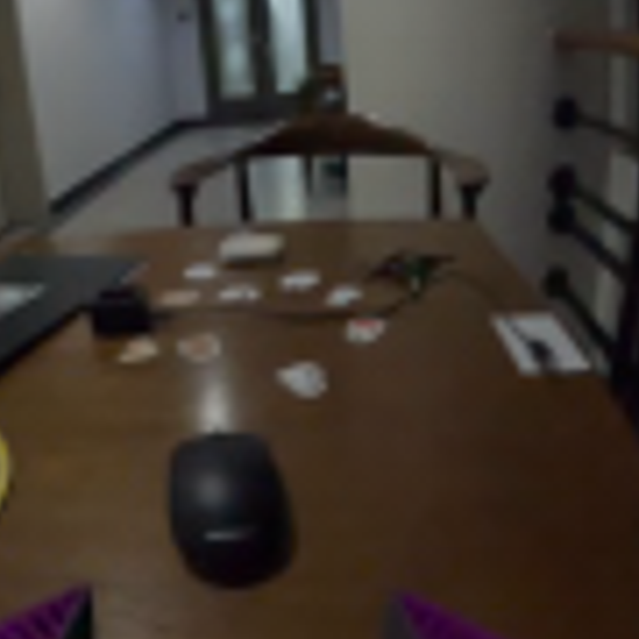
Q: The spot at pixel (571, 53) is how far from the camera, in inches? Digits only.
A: 54.0
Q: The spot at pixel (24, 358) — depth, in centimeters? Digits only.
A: 50.1
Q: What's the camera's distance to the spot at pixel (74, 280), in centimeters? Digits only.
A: 65.0
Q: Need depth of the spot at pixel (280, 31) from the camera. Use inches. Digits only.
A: 233.5
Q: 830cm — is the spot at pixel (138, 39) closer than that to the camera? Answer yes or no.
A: yes
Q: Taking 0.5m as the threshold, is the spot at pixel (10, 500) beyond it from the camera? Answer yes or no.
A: no
